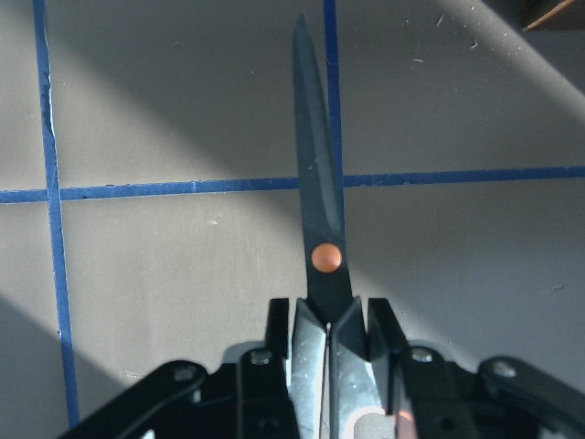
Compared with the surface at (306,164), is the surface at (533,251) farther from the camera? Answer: Yes.
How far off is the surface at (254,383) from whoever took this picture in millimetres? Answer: 99
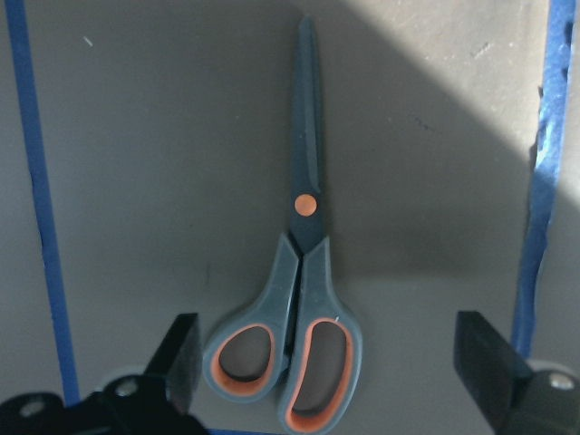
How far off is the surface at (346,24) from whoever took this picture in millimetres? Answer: 178
